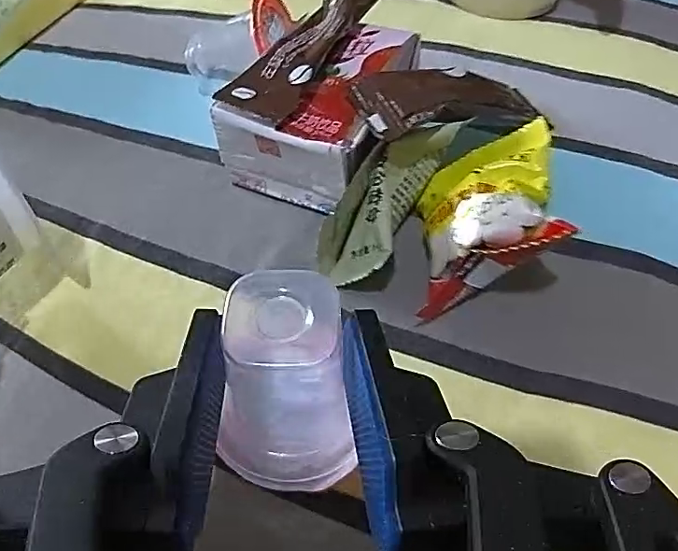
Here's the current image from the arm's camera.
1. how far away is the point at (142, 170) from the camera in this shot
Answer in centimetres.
22
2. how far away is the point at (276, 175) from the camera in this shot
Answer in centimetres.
19
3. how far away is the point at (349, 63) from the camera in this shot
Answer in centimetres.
20
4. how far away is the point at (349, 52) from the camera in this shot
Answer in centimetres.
20
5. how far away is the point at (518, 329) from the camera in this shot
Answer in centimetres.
17
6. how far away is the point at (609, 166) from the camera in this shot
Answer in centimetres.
20
